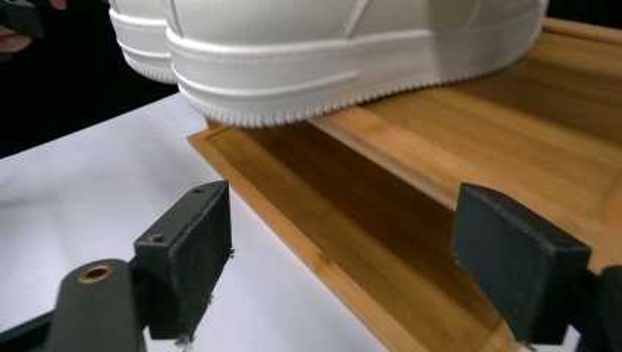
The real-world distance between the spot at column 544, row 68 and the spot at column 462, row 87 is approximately 6cm.
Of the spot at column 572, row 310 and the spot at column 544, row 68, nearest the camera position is the spot at column 572, row 310.
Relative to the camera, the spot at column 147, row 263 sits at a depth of 6cm.
